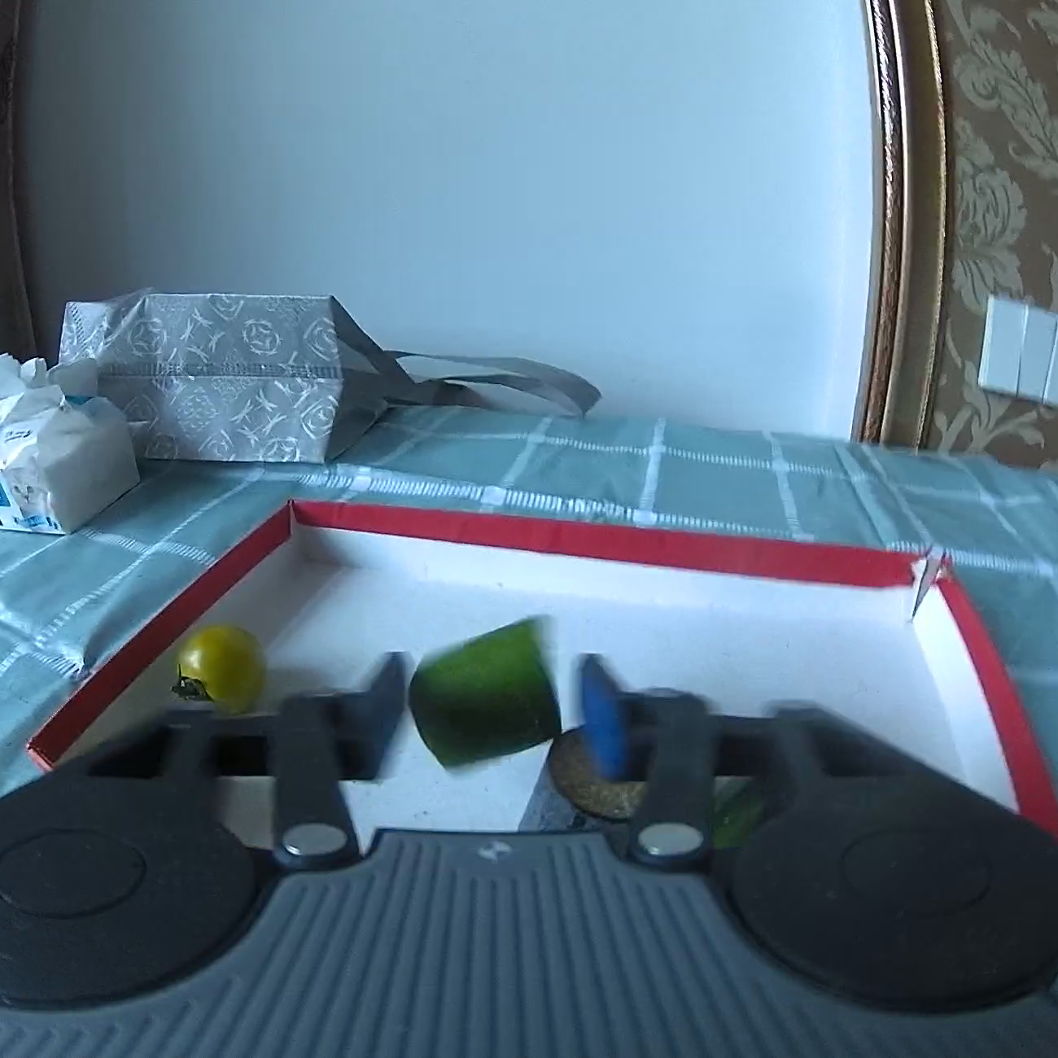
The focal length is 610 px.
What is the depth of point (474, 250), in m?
0.613
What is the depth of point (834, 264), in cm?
50.3
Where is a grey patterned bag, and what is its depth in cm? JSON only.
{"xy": [213, 376], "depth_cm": 41.3}
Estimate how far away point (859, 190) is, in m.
0.430
